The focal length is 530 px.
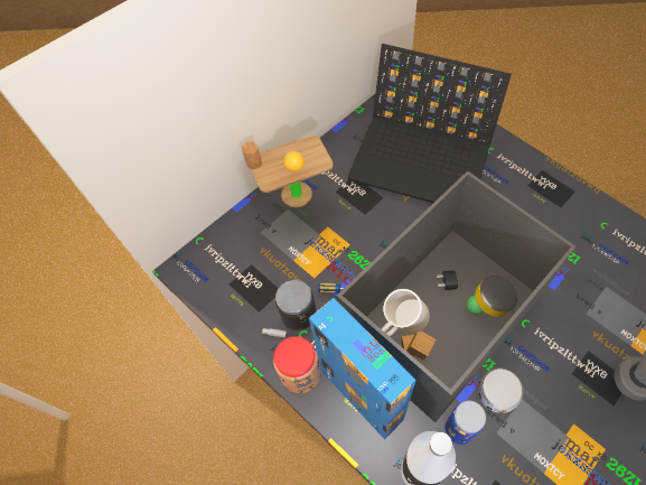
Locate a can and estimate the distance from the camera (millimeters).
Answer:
(496,296), 1067 millimeters

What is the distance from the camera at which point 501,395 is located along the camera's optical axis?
1.00 metres

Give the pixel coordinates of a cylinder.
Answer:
(252, 155)

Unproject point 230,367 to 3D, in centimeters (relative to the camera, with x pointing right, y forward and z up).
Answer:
(-32.3, 189.5, -44.1)

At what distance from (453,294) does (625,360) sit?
1.237 feet

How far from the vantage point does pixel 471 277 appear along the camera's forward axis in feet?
3.84

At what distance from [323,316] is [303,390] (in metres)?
0.28

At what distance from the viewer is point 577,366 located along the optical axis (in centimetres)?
105.3

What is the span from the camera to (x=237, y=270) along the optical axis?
122.6cm

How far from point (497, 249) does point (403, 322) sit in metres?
0.29

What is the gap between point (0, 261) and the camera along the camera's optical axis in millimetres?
2338

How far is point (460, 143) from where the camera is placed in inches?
53.34

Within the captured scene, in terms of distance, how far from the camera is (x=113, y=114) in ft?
3.00

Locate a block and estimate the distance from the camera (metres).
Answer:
(421, 345), 1.025 metres

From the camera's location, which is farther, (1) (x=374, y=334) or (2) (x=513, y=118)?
(2) (x=513, y=118)

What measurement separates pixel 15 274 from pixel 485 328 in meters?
1.99

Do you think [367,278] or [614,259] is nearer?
[367,278]

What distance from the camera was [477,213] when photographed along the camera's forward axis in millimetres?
1113

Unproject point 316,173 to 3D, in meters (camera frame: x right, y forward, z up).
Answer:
(-0.013, 1.190, 0.154)
